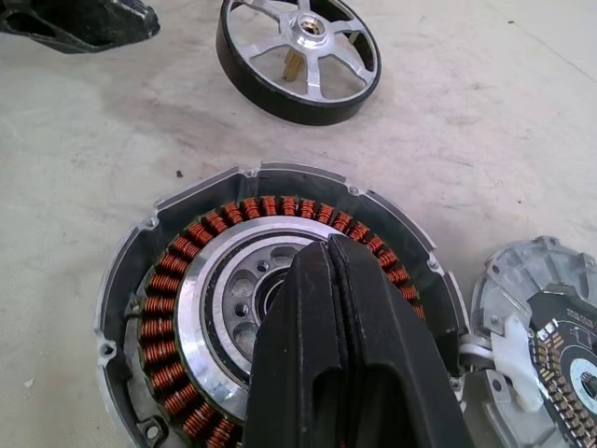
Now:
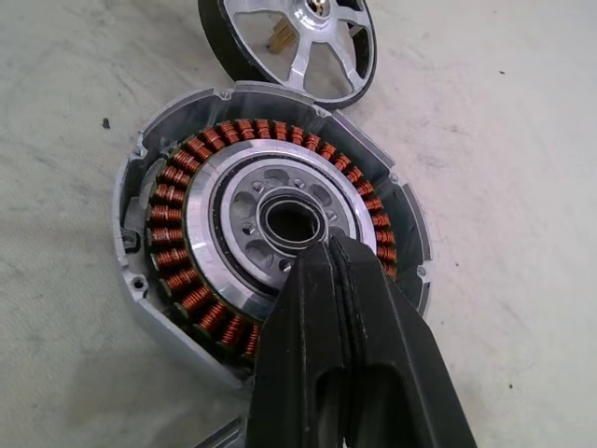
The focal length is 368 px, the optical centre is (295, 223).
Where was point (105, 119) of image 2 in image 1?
[178, 171]
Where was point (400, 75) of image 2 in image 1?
[409, 59]
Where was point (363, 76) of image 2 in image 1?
[372, 69]
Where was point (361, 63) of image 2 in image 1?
[367, 61]
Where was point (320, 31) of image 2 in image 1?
[322, 47]
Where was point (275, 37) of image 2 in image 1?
[288, 68]
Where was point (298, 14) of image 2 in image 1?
[299, 41]
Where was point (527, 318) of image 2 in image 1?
out of view
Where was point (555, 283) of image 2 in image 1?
out of view
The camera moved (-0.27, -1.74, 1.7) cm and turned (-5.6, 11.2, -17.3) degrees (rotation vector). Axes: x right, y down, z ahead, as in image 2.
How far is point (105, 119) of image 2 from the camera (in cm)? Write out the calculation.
In image 1: (178, 171)
Lens distortion: small
Corrected for the turn = (178, 171) rotated by (5.6, -11.2, 17.3) degrees = (119, 80)
Shift in y = 80 - 119 = -39 px
Pixels from centre = 80 - 223 = -143 px
Depth = (focal length * move down - pixels from centre * move ahead) / shift = (368 * (-1.74) - (-143) * 1.7) / (-39) = (-640.32 - (-243.1)) / (-39) = -397.22 / (-39) = 10.2 cm
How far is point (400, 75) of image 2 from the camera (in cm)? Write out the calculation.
In image 1: (409, 59)
Lens distortion: small
Corrected for the turn = (409, 59) rotated by (5.6, -11.2, 17.3) degrees = (386, 56)
Shift in y = 56 - 75 = -19 px
Pixels from centre = 56 - 223 = -167 px
Depth = (focal length * move down - pixels from centre * move ahead) / shift = (368 * (-1.74) - (-167) * 1.7) / (-19) = (-640.32 - (-283.9)) / (-19) = -356.42 / (-19) = 18.8 cm
